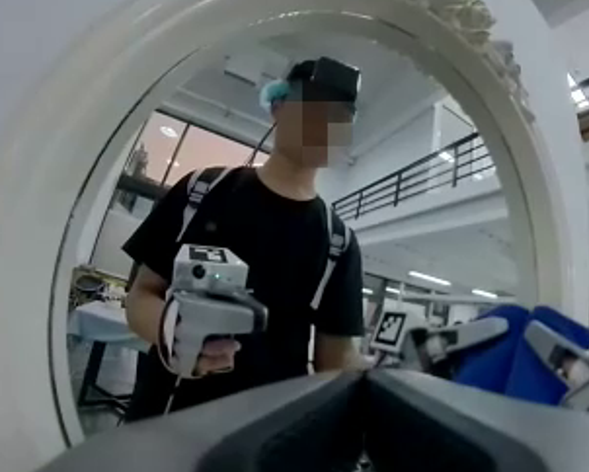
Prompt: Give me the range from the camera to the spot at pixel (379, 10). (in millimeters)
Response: Roughly 235 millimeters from the viewpoint.

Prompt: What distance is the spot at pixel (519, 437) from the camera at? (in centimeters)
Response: Maybe 4.8 centimeters.

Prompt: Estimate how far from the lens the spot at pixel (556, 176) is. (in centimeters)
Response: 27.3 centimeters from the camera.

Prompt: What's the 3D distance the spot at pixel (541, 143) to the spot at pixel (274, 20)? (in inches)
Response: Around 13.0 inches, point to point.

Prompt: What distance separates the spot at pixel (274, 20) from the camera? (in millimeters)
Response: Maybe 210 millimeters.

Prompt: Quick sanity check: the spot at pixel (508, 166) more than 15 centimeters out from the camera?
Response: yes

